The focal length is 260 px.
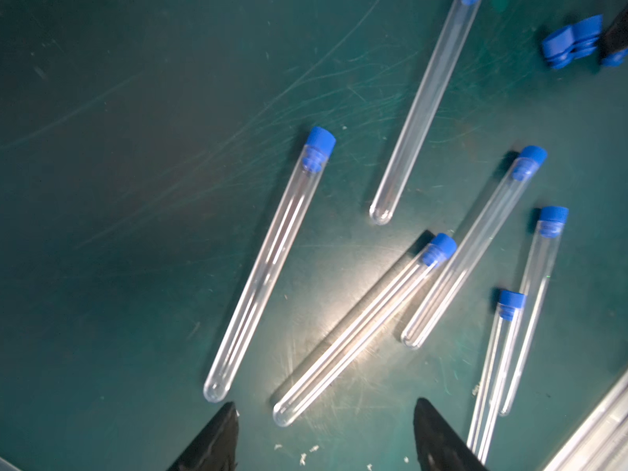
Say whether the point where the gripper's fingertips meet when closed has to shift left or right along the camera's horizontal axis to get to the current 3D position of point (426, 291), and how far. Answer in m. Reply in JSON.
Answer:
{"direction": "right", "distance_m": 0.077}

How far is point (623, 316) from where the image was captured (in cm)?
23.1

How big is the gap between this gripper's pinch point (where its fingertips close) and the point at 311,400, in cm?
9.8

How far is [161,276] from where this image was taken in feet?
0.49

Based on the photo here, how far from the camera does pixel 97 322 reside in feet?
0.48

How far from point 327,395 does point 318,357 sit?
2.8cm

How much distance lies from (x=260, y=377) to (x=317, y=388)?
0.04 m

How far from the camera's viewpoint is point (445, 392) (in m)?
0.20

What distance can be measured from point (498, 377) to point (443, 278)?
103 millimetres

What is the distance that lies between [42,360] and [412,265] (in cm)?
21.9

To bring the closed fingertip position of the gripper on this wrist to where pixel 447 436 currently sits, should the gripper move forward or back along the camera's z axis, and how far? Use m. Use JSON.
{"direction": "back", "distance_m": 0.024}

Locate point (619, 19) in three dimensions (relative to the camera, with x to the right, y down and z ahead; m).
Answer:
(0.217, -0.144, 0.181)

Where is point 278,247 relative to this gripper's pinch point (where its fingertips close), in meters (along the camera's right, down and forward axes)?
(-0.026, -0.047, 0.068)

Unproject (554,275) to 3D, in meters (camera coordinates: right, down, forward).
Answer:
(0.202, 0.031, 0.209)

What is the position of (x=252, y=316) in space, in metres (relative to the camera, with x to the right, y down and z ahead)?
(-0.037, 0.047, 0.162)

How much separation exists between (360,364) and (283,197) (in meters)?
0.12

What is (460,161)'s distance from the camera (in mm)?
180

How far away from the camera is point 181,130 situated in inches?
5.71

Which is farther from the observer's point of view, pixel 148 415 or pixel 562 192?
pixel 562 192

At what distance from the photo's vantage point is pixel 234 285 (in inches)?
6.24

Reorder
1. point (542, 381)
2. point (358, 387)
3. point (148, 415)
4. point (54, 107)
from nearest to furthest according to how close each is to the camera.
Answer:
point (54, 107)
point (148, 415)
point (358, 387)
point (542, 381)

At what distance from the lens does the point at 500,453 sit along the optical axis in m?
0.22

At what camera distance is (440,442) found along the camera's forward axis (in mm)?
67

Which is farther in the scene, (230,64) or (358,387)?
(358,387)

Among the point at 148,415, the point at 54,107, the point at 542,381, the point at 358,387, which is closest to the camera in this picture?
the point at 54,107

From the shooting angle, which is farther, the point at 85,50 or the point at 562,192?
the point at 562,192

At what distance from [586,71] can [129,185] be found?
12.52 inches
